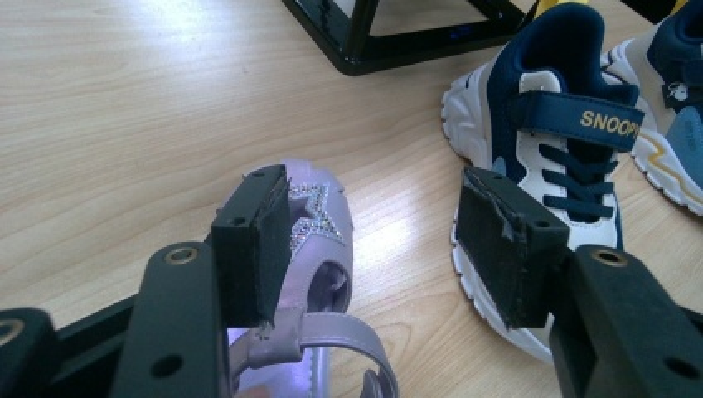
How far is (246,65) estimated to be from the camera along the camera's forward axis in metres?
0.27

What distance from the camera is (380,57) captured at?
11.70 inches

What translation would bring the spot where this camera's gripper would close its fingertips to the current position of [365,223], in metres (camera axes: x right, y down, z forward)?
(0.004, 0.019, 0.111)

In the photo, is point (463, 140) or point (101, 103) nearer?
point (101, 103)

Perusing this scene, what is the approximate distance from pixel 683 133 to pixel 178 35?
1.353 feet

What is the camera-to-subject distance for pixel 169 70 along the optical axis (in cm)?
24.7

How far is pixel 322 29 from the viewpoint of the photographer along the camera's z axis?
11.76 inches

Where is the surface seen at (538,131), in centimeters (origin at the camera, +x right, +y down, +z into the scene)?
(9.6, -3.5, 18.5)

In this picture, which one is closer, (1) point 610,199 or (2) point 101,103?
(1) point 610,199

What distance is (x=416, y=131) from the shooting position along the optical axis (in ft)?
0.90

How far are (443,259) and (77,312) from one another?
187 millimetres

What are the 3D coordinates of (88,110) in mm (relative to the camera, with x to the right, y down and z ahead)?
(-158, -53, 214)

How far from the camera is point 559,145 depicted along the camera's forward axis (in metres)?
0.19

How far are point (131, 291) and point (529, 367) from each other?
0.21m

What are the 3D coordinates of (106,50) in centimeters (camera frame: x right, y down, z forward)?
(-16.7, -10.1, 24.3)

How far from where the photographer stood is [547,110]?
0.584 feet

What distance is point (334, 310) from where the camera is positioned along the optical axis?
0.17 metres

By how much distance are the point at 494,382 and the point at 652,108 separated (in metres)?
0.30

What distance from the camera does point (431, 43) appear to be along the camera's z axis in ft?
1.08

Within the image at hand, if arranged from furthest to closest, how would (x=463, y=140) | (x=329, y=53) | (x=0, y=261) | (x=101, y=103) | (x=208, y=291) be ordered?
(x=329, y=53) → (x=463, y=140) → (x=101, y=103) → (x=0, y=261) → (x=208, y=291)

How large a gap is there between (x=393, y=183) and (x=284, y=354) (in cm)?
16.4

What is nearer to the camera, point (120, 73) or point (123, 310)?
point (123, 310)

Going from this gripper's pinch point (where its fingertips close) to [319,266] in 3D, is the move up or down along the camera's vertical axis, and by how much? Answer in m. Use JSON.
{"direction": "down", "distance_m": 0.031}

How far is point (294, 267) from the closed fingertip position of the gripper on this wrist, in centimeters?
4.6

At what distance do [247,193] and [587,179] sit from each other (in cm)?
18.1

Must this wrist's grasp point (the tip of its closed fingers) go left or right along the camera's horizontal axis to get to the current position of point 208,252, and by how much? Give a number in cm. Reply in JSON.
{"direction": "left", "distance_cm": 3.4}

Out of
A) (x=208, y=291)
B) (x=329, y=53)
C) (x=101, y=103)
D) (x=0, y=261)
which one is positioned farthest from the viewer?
(x=329, y=53)
